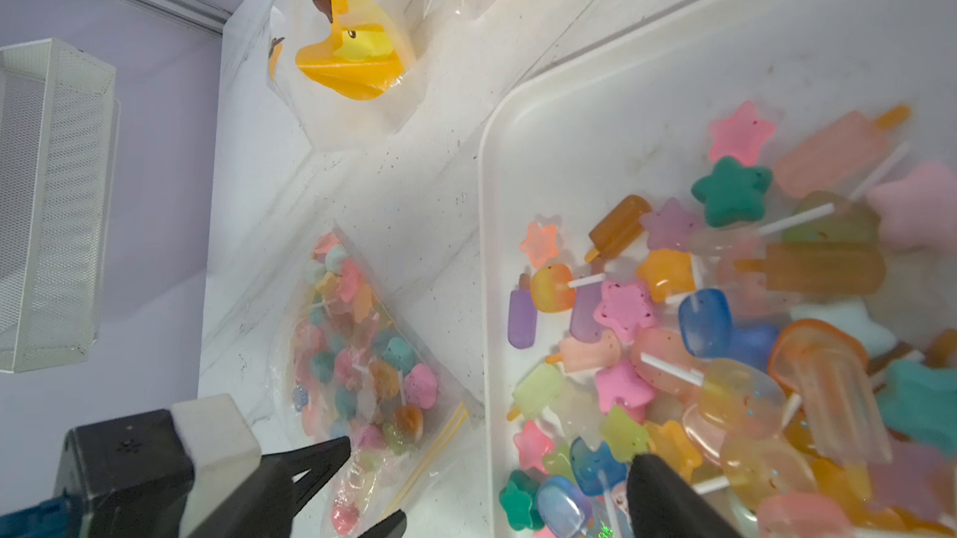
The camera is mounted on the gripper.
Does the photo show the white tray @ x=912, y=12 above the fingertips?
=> yes
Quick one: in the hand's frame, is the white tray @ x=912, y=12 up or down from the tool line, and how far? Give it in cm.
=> up: 8.9 centimetres
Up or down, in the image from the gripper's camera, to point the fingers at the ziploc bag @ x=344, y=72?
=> up
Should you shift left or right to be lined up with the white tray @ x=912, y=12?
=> right
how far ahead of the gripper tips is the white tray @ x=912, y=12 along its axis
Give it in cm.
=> 7.9 centimetres
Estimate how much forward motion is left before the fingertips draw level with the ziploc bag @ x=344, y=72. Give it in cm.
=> 24.6 centimetres
